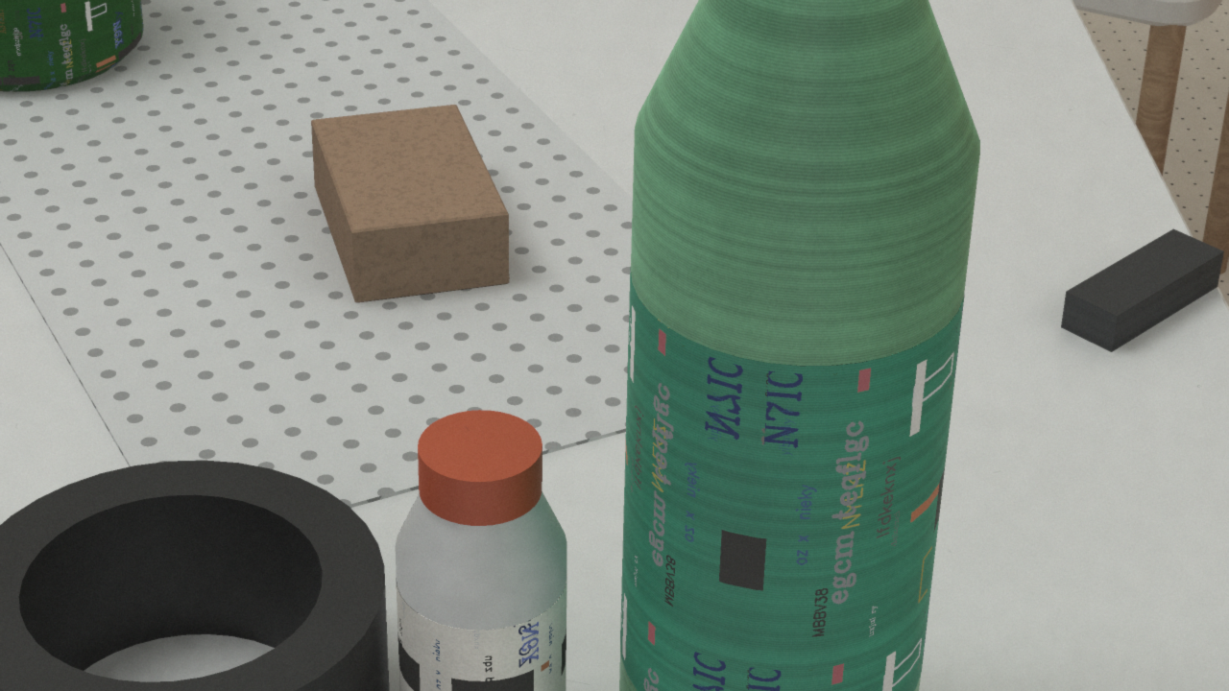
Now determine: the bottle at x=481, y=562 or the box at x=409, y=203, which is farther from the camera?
the box

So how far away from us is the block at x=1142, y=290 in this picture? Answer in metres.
about 0.82 m

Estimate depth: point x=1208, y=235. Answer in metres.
about 2.44 m

